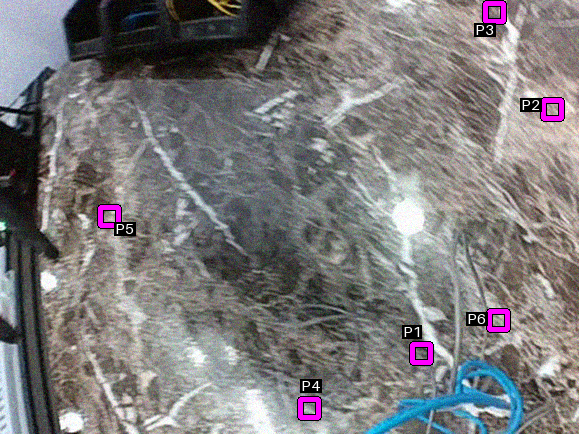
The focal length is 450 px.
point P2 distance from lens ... 10 inches.
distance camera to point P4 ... 10 inches.
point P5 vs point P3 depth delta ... 4 inches.
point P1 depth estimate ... 10 inches.
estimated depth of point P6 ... 9 inches.
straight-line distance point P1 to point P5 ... 13 inches.
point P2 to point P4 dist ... 10 inches.
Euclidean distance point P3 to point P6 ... 10 inches.
